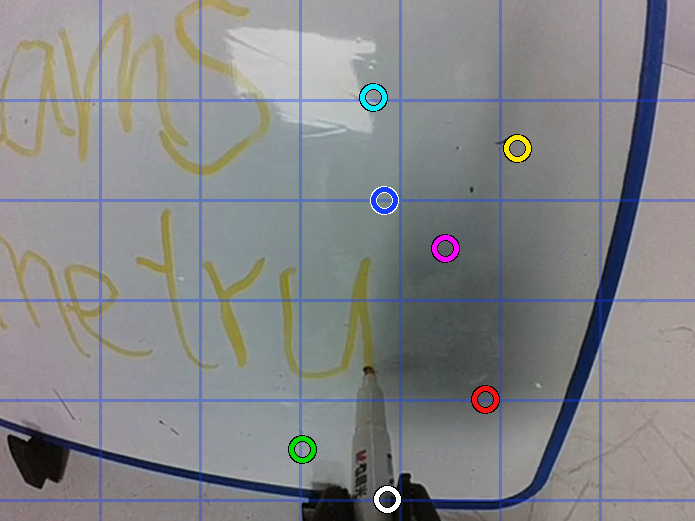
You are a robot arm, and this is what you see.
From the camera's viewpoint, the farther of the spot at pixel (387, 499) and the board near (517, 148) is the board near (517, 148).
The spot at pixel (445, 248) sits 0.129 m from the camera.
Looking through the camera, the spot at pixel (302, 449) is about 0.168 m away.
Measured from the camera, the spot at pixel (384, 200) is 0.126 m away.
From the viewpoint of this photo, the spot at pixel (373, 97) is 0.114 m away.
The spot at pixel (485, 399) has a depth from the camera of 0.148 m.
